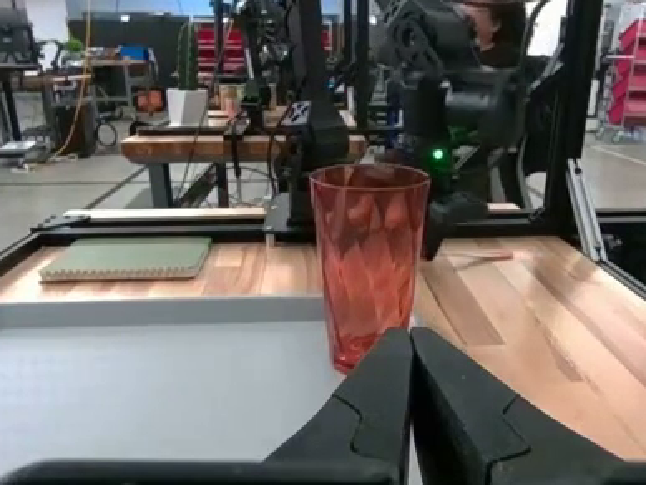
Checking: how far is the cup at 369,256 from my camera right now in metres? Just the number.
0.396
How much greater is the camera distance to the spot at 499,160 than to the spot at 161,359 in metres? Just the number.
0.092
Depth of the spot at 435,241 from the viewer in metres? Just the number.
0.641
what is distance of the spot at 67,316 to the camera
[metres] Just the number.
0.537
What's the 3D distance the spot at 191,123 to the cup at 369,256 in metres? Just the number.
1.507
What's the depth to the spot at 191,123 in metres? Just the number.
1.780
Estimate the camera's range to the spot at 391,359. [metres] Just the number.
0.086
